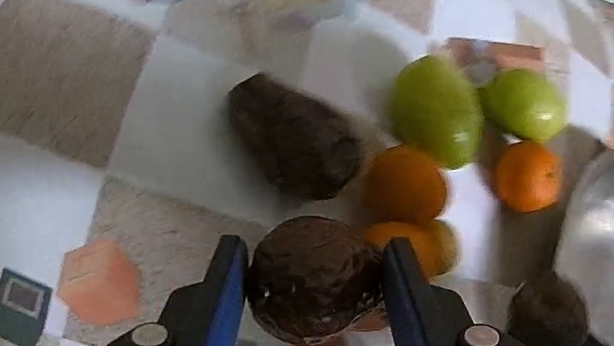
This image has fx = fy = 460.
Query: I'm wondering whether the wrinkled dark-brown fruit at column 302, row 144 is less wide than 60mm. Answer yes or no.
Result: yes
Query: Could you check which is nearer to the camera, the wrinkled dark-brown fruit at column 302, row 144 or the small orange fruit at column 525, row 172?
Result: the wrinkled dark-brown fruit
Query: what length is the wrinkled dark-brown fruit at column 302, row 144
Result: about 55mm
